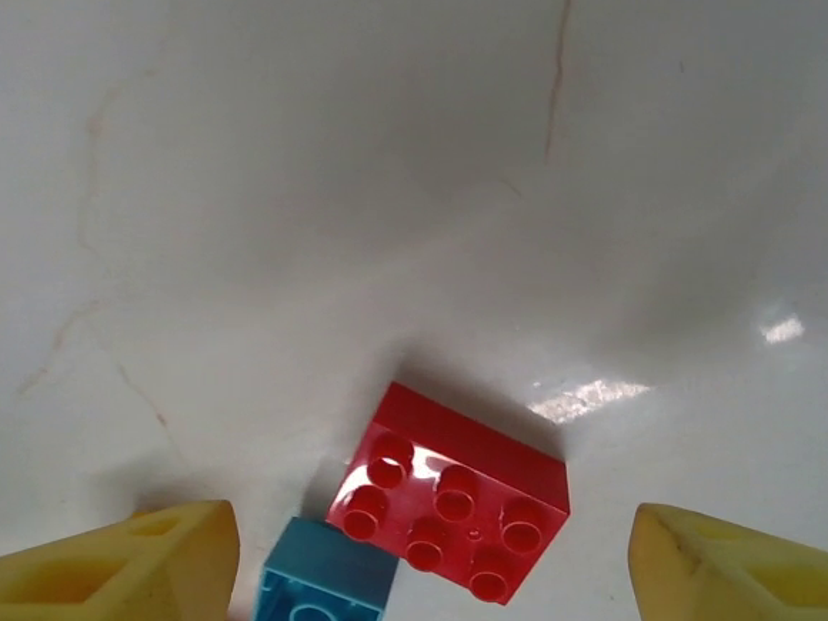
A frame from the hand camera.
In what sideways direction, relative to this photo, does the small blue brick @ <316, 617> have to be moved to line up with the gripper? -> right
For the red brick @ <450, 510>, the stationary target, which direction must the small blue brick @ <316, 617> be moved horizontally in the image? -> right
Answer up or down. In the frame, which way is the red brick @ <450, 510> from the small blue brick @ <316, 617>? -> up
